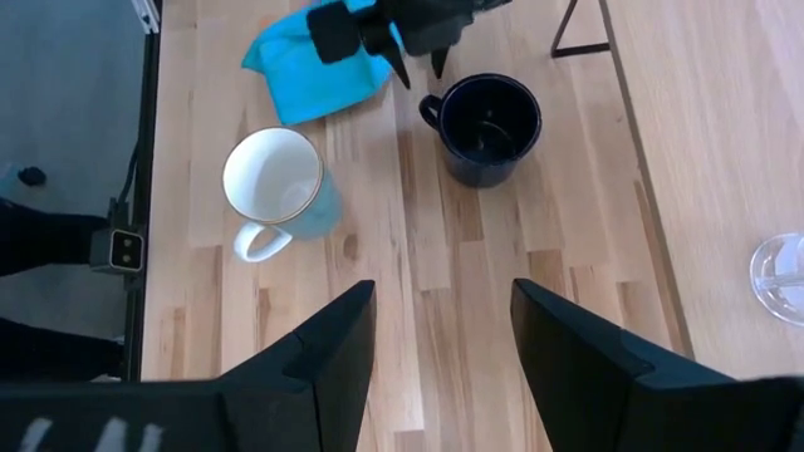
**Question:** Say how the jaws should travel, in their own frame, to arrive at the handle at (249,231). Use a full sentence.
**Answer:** The TCP reaches the handle at (249,231) after a tool-frame translation of 6.4 inches left, 3.3 inches down and 10.3 inches forward.

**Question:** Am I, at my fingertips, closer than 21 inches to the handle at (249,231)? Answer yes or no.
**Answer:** Yes.

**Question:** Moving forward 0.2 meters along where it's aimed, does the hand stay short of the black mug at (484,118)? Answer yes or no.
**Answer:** Yes.

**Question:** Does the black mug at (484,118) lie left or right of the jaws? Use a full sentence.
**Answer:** With respect to the fingers, the black mug at (484,118) is located on the right.

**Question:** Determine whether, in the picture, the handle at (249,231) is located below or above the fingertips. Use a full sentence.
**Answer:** The handle at (249,231) appears above the fingertips in the picture.

